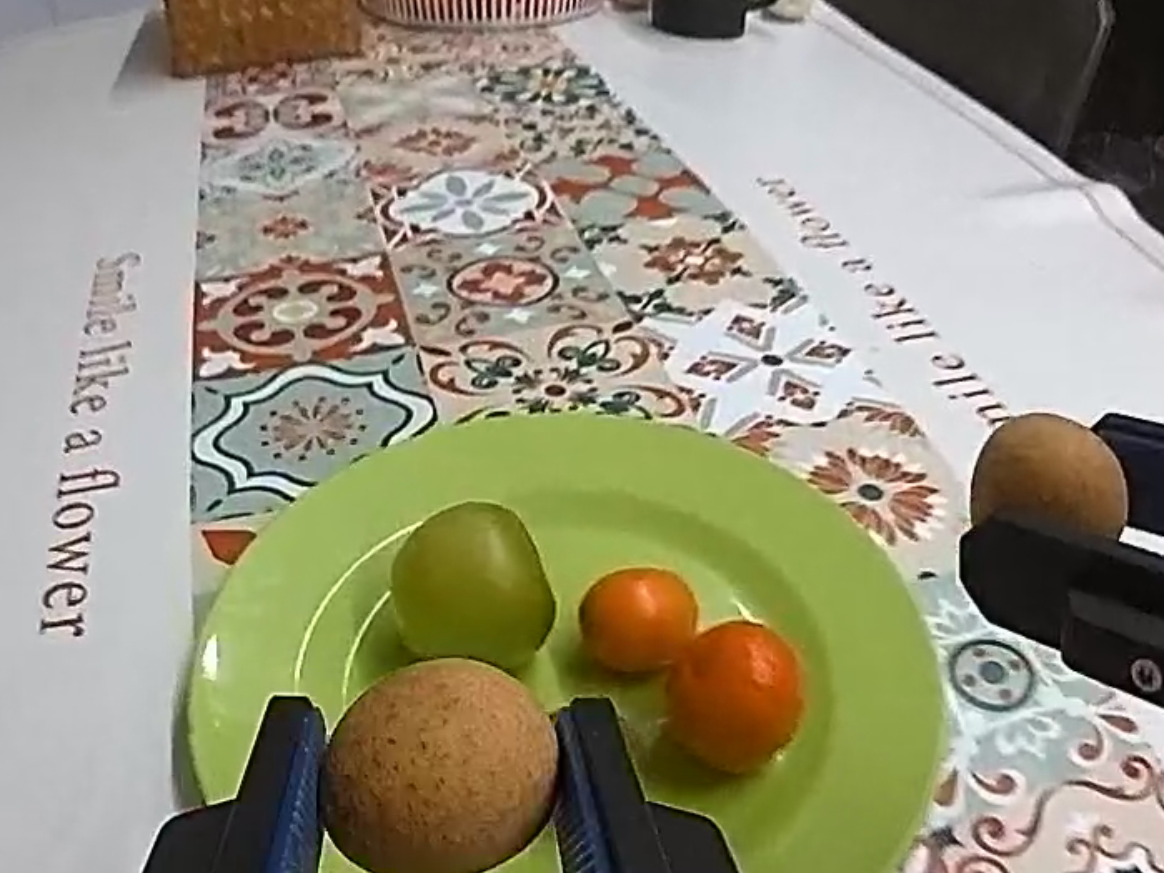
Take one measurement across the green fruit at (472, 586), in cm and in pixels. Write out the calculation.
True size ≈ 4.4 cm
Edge pixels: (390, 586), (550, 586)
Size in pixels = 550 - 390 = 160 px
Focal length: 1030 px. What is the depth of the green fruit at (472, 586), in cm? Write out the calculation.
Distance = focal length * true size / size in pixels = 1030 * 4.4 / 160 = 28.3 cm
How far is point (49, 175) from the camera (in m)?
0.640
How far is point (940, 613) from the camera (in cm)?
31.5
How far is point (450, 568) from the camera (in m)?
0.279
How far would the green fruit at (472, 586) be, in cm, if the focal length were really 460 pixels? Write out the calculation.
Distance = focal length * true size / size in pixels = 460 * 4.4 / 160 = 12.7 cm
